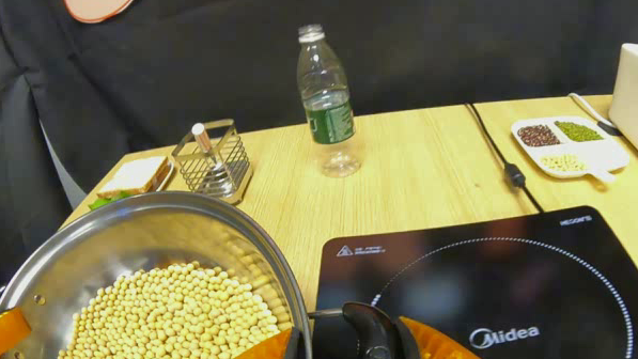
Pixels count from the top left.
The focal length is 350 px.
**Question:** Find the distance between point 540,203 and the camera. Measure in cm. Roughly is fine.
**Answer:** about 36 cm

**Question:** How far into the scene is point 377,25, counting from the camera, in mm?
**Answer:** about 602 mm

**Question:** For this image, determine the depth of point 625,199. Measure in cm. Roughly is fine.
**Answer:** about 31 cm

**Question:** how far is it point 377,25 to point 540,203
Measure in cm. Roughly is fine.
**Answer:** about 48 cm

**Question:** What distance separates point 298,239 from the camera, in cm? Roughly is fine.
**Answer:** about 41 cm

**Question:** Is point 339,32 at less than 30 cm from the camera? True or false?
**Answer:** false

